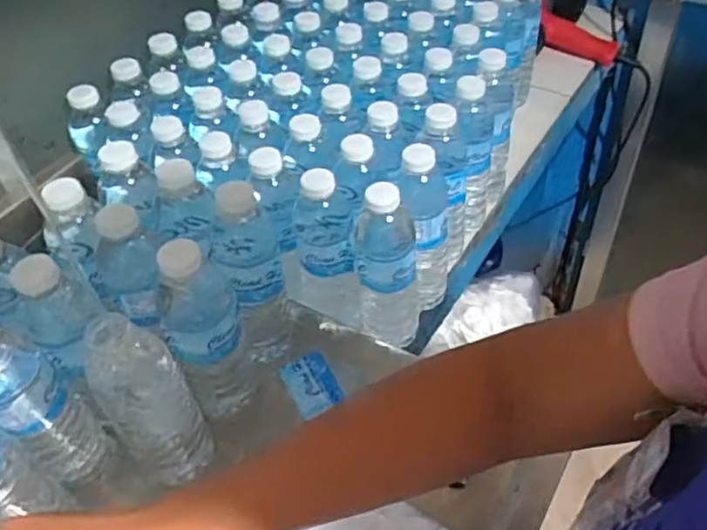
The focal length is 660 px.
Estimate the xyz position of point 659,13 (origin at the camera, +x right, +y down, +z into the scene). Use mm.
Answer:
(529, -435, 1112)

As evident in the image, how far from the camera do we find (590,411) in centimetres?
37.1

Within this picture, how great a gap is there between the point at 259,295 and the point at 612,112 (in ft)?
3.178

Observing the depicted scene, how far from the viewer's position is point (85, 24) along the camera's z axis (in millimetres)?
752

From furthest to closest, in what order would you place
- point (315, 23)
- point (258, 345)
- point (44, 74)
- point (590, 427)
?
point (315, 23), point (44, 74), point (258, 345), point (590, 427)

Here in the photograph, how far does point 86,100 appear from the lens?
73.2 cm

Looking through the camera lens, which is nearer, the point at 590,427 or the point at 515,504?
the point at 590,427

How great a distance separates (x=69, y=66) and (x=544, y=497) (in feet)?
2.178

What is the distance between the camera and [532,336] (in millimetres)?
413

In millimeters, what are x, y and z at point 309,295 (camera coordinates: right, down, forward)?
(-48, 33, 714)

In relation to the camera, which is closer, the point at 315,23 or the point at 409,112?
the point at 409,112

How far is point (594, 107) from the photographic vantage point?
4.178 ft

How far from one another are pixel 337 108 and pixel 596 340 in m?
0.423

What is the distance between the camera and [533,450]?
41.0 centimetres

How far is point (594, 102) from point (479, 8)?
21.54 inches

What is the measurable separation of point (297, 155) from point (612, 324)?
43.9 cm

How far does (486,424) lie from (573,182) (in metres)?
1.216

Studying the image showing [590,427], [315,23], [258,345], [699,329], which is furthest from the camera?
[315,23]

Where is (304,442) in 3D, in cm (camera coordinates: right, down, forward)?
(-2.8, 10.3, 38.5)

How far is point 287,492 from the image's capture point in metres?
0.376

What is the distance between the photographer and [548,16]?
1128mm

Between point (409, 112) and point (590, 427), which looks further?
point (409, 112)

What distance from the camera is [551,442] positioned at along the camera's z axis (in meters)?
0.402
